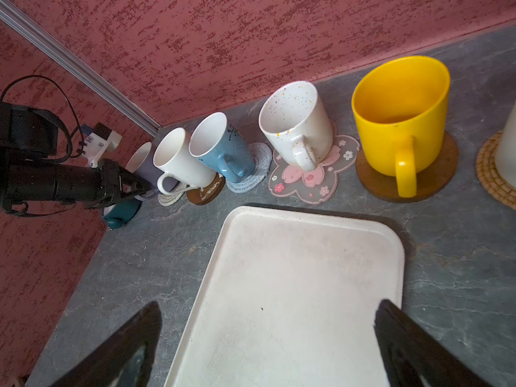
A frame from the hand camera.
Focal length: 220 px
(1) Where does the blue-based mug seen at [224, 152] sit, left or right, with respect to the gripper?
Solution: Left
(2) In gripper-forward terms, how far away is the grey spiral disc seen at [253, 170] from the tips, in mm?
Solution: 323 mm
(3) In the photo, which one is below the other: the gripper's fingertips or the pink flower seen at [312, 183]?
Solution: The gripper's fingertips
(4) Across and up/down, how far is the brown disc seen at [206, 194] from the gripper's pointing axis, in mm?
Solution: 124 mm left and 119 mm down
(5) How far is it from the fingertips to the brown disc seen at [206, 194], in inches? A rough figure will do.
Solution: 15 in
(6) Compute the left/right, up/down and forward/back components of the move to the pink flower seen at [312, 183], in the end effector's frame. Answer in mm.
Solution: 71 mm right, 54 mm down and 250 mm forward
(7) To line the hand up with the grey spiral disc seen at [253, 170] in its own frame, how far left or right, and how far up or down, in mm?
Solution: 25 mm left and 63 mm down
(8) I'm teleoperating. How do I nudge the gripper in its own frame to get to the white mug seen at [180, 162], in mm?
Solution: 152 mm left, 41 mm down and 302 mm forward
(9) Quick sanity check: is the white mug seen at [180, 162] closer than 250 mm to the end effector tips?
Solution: No
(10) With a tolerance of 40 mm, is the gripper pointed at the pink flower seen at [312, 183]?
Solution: No
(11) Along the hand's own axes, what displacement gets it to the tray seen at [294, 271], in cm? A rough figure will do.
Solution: 4 cm right, 13 cm down and 16 cm forward
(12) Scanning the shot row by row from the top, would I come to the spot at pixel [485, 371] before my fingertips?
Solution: No
